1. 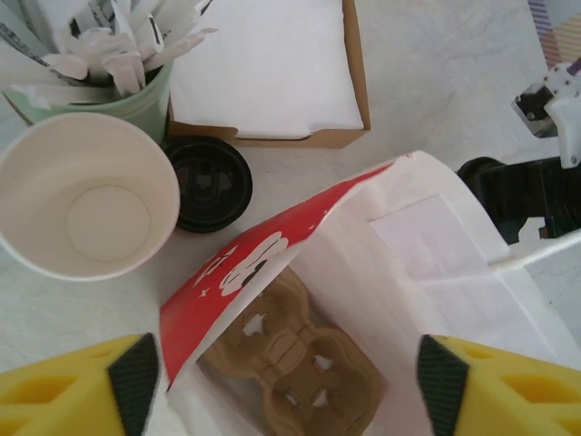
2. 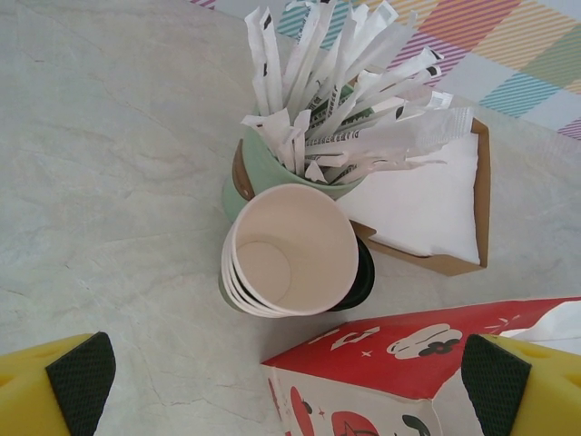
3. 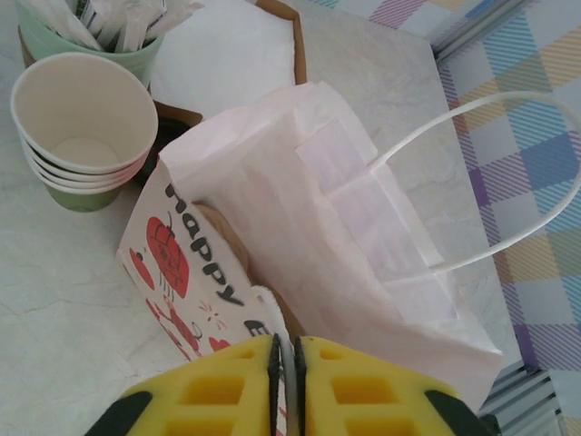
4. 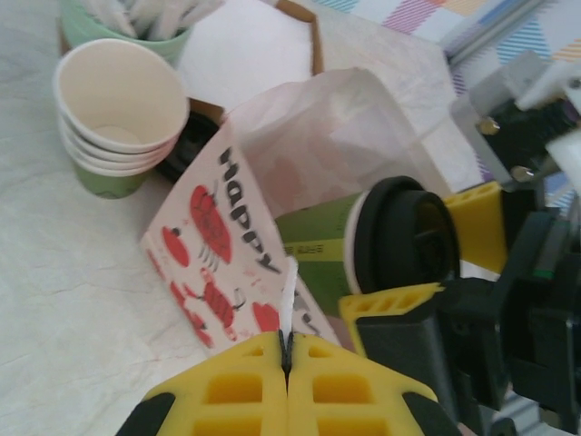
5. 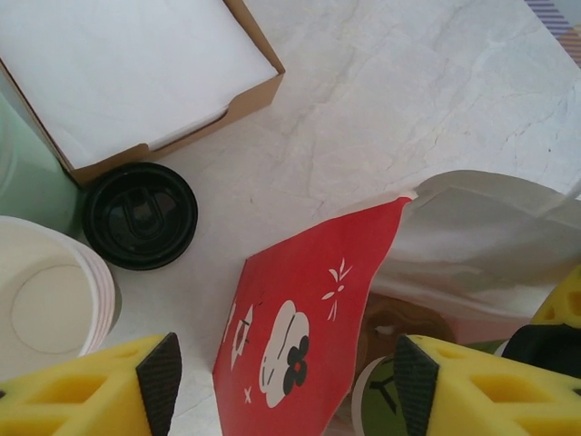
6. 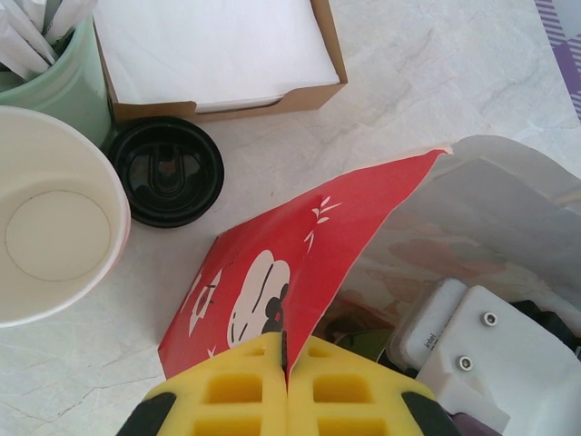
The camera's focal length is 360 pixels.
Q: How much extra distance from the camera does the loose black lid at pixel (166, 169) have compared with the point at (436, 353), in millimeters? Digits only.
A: 171
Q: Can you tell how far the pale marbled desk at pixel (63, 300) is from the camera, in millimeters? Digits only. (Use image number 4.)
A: 331
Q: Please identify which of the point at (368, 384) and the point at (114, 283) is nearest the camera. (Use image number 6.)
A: point at (368, 384)
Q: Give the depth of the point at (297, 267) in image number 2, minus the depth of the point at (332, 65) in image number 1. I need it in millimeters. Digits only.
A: -64
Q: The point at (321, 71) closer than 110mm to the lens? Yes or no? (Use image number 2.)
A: No
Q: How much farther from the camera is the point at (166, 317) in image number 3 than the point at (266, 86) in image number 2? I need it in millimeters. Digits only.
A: 73
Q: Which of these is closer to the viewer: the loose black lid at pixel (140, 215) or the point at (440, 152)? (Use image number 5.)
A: loose black lid at pixel (140, 215)
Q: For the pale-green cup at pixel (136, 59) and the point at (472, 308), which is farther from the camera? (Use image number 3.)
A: point at (472, 308)
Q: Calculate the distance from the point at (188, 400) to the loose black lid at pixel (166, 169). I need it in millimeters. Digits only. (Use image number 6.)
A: 261
